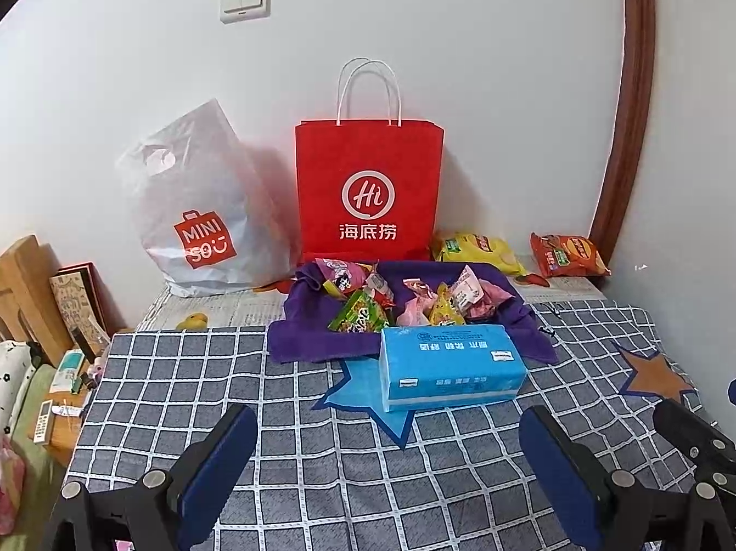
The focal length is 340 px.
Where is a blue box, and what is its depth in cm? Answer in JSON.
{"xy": [428, 367], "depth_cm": 34.5}
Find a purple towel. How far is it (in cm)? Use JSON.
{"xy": [301, 338], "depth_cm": 40.5}
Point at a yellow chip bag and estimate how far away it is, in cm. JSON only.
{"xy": [465, 246], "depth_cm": 63.0}
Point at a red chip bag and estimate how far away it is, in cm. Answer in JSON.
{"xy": [563, 256], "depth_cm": 66.0}
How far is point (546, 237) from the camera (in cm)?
69.1
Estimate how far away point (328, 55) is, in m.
0.442
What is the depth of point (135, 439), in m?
0.282
